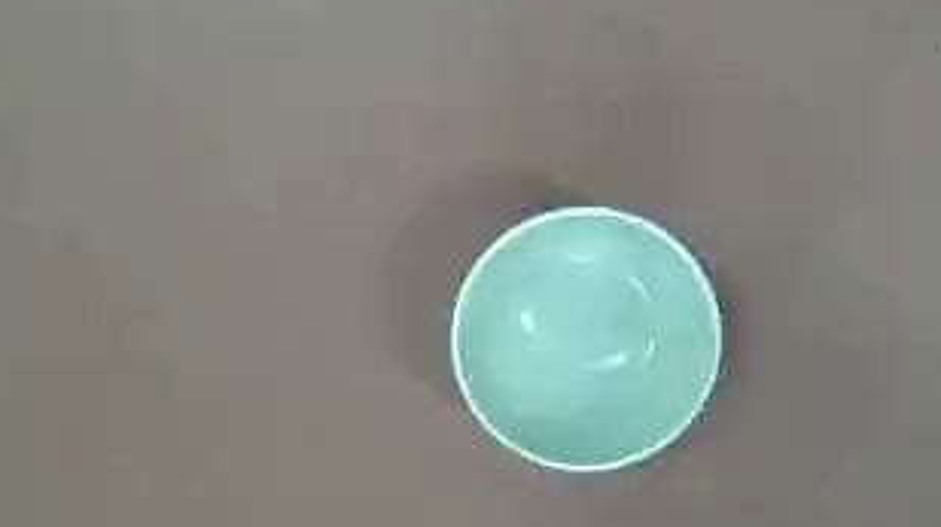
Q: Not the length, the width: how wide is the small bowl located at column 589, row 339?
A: Approx. 12 cm
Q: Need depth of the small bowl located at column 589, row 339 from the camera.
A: Approx. 57 cm
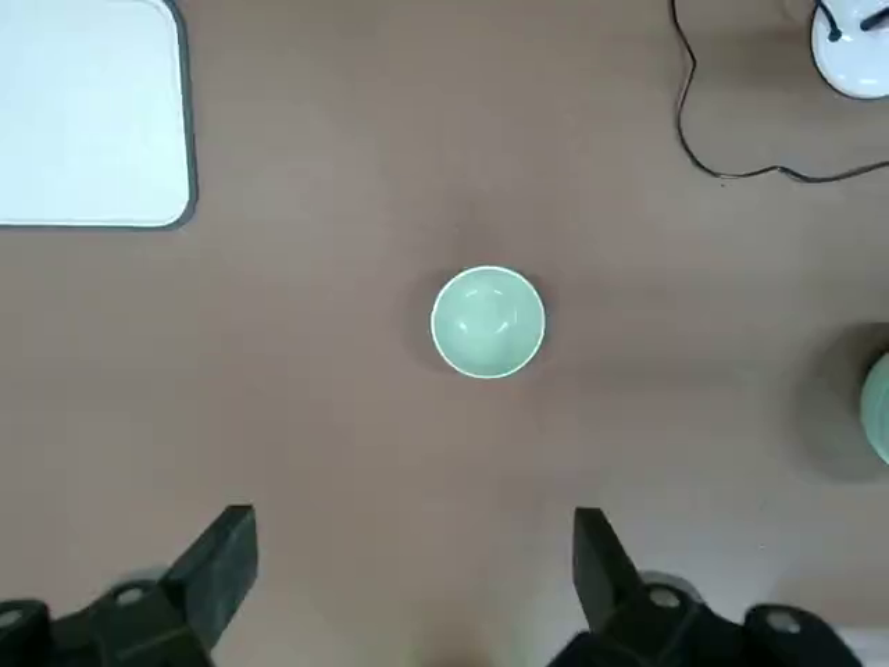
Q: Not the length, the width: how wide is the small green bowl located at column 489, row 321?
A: Approx. 12 cm
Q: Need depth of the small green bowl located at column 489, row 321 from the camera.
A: Approx. 61 cm
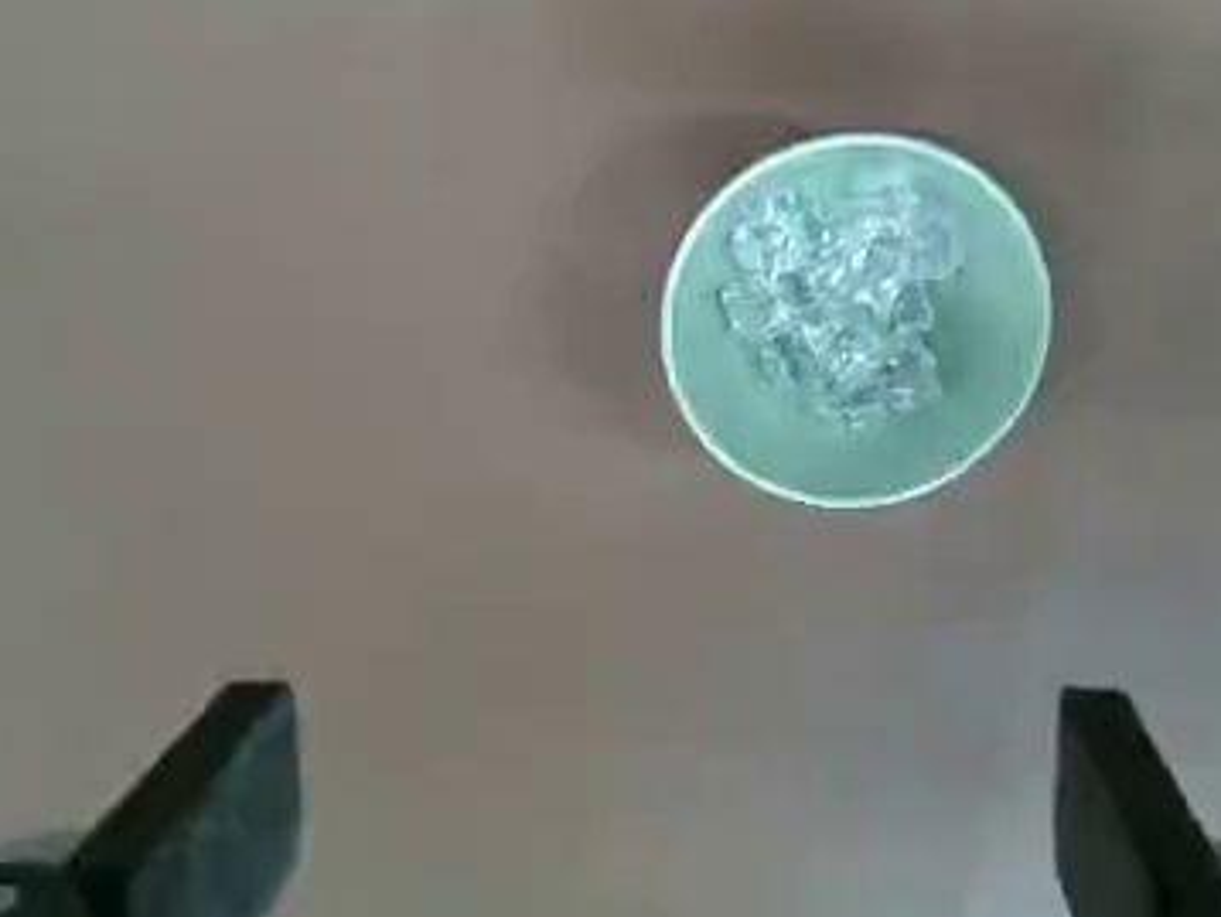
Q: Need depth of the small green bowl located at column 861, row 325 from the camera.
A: Approx. 43 cm
